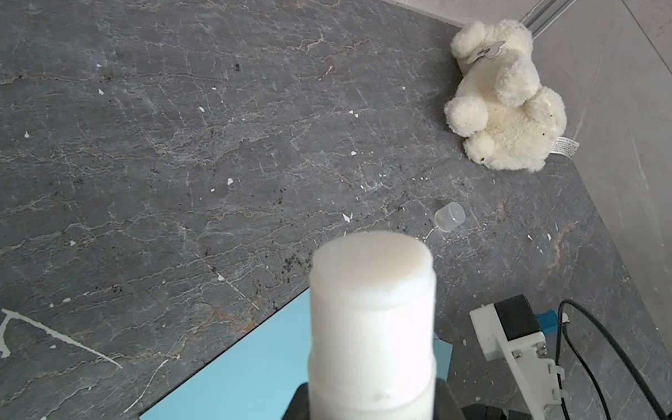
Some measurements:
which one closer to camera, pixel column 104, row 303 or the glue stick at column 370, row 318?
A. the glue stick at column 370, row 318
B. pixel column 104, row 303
A

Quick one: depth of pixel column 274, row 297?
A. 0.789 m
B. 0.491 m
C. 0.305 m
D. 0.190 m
C

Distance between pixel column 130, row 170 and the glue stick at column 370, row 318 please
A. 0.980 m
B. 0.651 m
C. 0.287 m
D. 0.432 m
C

